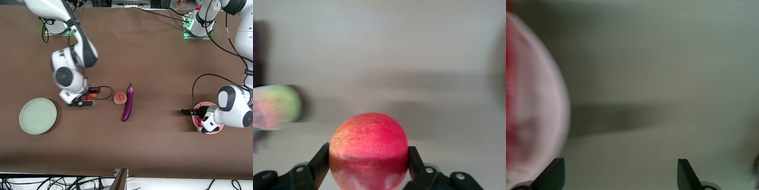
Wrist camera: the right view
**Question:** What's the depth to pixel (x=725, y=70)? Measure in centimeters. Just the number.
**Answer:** 24.4

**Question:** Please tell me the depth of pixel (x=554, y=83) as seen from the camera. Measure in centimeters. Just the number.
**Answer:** 15.3

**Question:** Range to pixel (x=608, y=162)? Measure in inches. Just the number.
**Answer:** 9.5

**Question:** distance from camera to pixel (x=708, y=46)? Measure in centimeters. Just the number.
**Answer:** 21.8

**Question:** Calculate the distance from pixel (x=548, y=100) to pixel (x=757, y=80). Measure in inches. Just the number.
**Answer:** 11.0

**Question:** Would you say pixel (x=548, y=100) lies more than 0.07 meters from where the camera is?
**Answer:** yes

